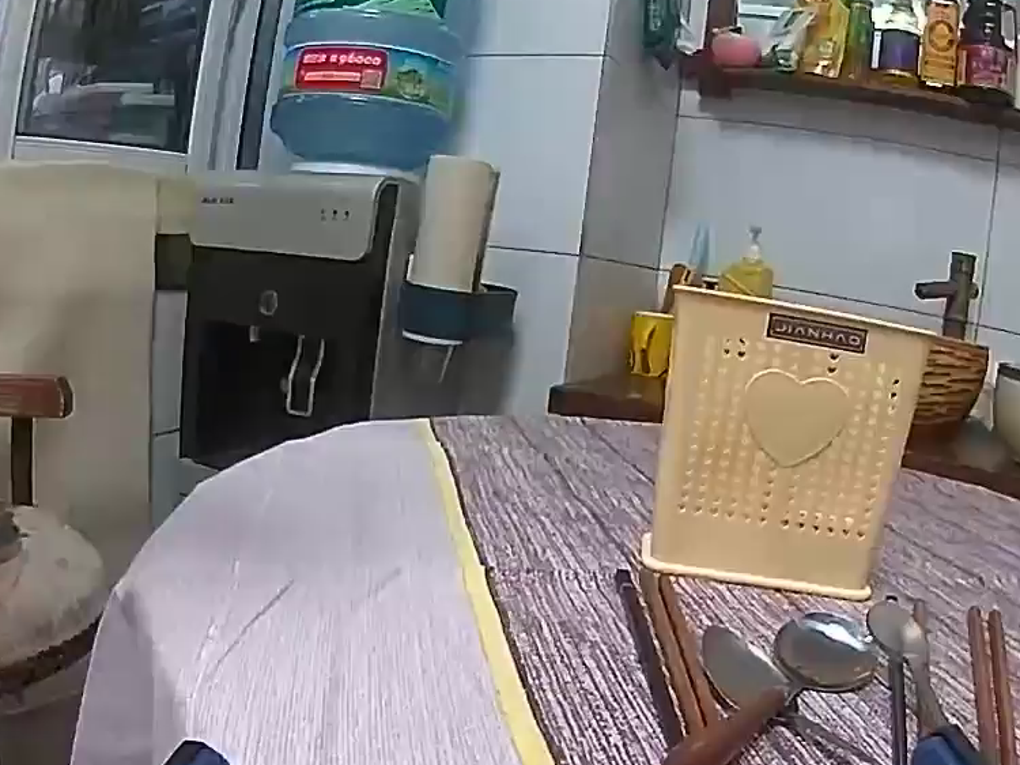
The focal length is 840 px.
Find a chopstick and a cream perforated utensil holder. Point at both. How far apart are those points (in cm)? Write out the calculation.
Chopstick: pixel (630, 592), depth ≈ 40.3 cm
Cream perforated utensil holder: pixel (788, 407), depth ≈ 41.7 cm
Difference across the image ≈ 12.4 cm
Depth difference = 41.7 − 40.3 = 1.4 cm
Straight-line distance = √(difference across the image² + depth difference²) = √(12.4² + 1.4²) = 12.5 cm
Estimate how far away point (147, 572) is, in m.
0.357
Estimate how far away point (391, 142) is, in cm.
100.5
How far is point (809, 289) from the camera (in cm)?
138.5
